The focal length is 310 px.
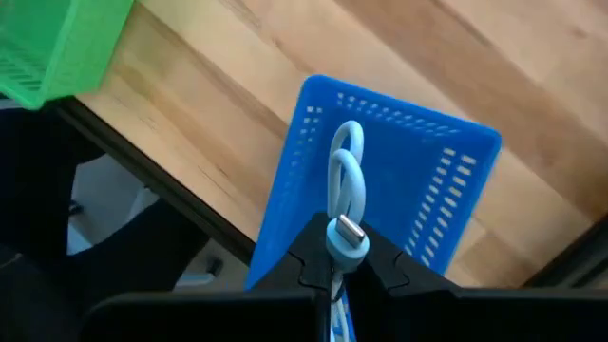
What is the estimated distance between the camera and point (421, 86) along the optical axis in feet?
0.727

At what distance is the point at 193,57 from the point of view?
0.236 m

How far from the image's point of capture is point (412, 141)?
220mm

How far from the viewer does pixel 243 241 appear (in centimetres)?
26.4

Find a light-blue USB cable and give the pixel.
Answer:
[345,194]

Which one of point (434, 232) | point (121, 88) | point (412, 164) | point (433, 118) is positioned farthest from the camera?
point (121, 88)

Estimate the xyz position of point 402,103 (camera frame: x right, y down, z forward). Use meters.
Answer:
(0.052, -0.039, 0.175)

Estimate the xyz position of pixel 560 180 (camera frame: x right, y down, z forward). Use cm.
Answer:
(18.4, 0.6, 22.4)

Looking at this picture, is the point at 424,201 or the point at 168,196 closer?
the point at 424,201

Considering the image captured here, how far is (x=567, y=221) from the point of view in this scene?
0.230m

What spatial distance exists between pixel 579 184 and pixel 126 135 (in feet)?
1.159

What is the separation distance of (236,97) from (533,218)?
24.6 cm

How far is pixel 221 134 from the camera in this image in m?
0.247

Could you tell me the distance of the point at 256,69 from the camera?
23.3 centimetres

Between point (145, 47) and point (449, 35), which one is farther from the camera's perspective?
point (145, 47)

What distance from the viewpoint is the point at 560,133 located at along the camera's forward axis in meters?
0.217

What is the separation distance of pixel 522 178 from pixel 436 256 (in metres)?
0.096

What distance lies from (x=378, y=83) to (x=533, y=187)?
0.139 metres
